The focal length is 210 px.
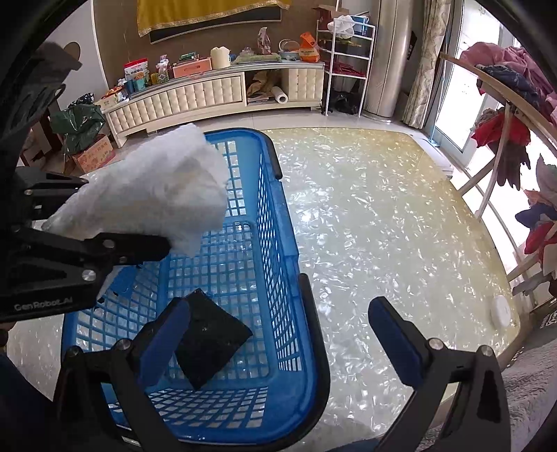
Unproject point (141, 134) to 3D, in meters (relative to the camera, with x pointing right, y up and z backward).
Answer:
(-1.130, 0.839, -1.325)

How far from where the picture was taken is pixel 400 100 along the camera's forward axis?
1319 millimetres

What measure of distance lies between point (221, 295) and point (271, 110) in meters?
1.575

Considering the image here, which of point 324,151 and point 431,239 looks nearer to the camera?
point 431,239

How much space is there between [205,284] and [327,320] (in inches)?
5.63

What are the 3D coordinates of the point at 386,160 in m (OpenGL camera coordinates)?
(0.219, 0.156, -0.381)

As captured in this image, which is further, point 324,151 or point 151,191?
point 324,151

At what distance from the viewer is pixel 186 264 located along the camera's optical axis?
0.250 meters

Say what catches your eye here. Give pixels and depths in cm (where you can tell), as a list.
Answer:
- small white disc (501, 309)
- black folded cloth (212, 344): 18.7 cm
- basket (275, 222): 13.6 cm
- cream sideboard (209, 93): 116.5 cm
- glossy yellow-white marbled table (383, 225): 28.5 cm

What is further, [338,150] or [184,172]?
[338,150]

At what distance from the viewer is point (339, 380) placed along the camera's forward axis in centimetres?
17.5

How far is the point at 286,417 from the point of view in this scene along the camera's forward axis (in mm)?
70

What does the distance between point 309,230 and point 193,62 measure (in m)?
1.412

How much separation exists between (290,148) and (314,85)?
126.4cm

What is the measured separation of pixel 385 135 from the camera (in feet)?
1.463

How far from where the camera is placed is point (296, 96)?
1311 millimetres

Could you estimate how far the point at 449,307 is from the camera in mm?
208

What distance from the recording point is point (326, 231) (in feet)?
0.919
